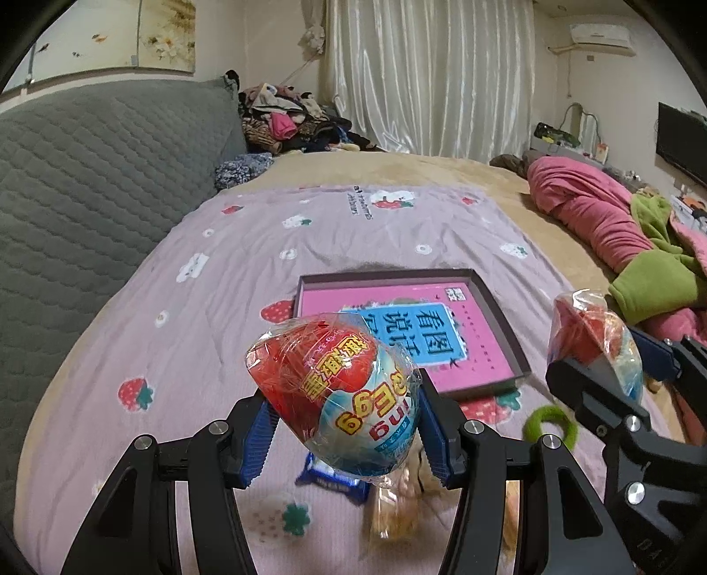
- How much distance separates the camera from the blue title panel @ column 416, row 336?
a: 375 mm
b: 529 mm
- a
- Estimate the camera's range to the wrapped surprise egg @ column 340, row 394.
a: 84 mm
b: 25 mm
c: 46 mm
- a
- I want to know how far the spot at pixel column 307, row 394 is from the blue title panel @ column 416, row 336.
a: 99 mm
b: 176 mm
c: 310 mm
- c
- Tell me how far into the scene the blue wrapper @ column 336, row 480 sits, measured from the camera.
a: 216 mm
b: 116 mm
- a
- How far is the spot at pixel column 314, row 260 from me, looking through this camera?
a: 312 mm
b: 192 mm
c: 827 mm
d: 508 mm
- d
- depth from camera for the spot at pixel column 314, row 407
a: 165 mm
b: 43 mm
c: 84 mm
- c
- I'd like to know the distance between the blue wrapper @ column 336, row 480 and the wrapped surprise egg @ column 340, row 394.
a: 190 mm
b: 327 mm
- a
